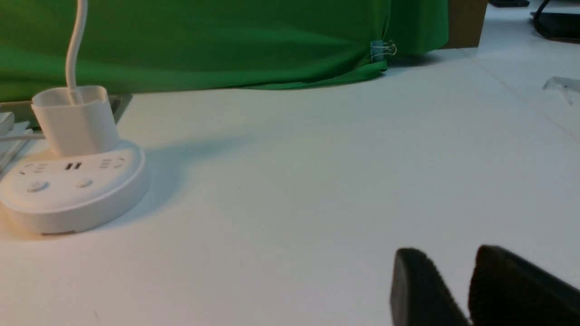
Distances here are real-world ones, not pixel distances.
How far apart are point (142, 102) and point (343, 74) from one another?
31.5 centimetres

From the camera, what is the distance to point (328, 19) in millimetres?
637

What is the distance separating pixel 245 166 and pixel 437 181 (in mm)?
203

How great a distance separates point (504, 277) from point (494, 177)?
36.2cm

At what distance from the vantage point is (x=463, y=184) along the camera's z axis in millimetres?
411

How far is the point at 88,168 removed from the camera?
15.63 inches

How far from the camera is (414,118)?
1.781ft

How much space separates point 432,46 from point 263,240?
0.51 meters

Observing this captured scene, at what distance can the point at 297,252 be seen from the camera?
1.106 ft

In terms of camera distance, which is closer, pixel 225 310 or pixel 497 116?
pixel 225 310

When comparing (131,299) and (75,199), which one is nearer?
(131,299)

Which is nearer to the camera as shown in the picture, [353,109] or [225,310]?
[225,310]

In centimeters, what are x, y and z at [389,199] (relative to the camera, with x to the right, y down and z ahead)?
(8.7, 2.8, 39.5)

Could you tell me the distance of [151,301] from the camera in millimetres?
299

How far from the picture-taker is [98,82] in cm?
62.1

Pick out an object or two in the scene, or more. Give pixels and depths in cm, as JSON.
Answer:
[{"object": "desktop", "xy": [316, 181], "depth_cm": 42.5}]

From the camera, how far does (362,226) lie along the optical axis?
363mm

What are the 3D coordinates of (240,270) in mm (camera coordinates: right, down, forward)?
(-46, 79, 322)
